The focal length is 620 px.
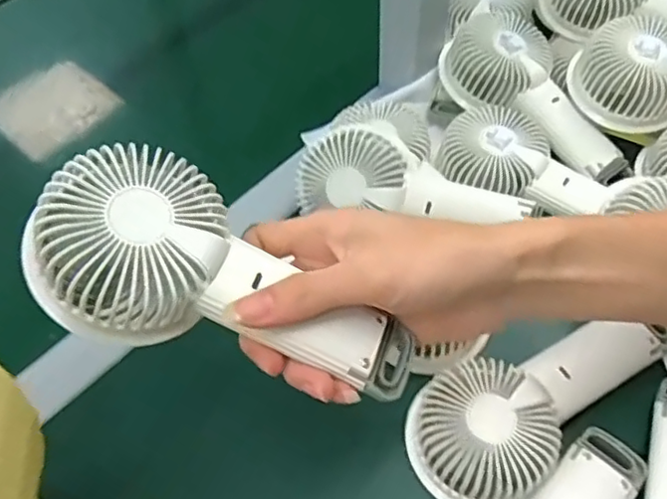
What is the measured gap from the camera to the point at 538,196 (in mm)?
455

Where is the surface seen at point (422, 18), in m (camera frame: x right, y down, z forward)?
(0.069, -0.178, 0.479)

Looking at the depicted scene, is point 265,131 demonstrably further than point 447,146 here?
Yes

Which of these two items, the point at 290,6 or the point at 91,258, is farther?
the point at 290,6

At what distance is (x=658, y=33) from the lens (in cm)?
46.5

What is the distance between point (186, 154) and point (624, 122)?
60.0cm

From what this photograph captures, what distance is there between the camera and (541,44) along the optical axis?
497mm

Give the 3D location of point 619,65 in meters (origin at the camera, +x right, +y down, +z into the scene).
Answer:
(0.212, -0.137, 0.461)

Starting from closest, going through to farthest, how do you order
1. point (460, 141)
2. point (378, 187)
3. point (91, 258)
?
point (91, 258) < point (378, 187) < point (460, 141)

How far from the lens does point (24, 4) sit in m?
0.716

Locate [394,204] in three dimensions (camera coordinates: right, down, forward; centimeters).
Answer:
(4.1, -3.1, 42.1)

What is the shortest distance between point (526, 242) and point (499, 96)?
240 millimetres

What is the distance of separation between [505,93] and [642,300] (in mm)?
230

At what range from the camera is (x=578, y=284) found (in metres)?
0.304

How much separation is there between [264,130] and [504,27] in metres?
0.467

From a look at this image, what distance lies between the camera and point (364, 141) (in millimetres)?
435

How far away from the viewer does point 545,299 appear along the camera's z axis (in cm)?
30.7

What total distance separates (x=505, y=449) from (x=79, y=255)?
249mm

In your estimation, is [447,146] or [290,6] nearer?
[447,146]

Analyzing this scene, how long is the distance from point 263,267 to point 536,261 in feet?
0.420

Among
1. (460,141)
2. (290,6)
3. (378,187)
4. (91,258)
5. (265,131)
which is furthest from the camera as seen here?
(265,131)

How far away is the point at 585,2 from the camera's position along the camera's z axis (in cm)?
50.0

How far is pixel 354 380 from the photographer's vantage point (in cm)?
28.8
